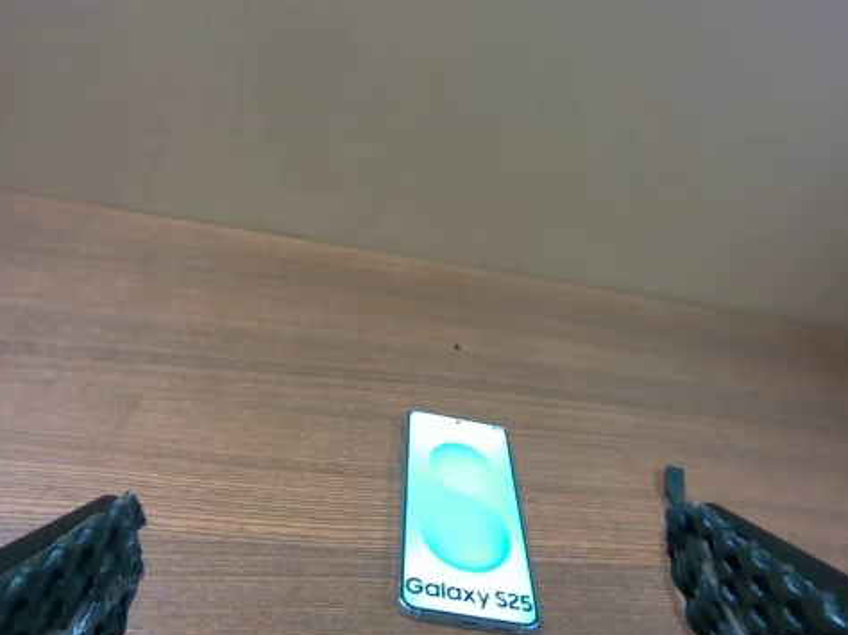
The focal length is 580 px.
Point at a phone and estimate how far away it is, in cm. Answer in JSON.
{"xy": [464, 555], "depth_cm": 30.0}
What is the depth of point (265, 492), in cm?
31.6
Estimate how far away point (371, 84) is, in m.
0.541
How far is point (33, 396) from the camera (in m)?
0.337
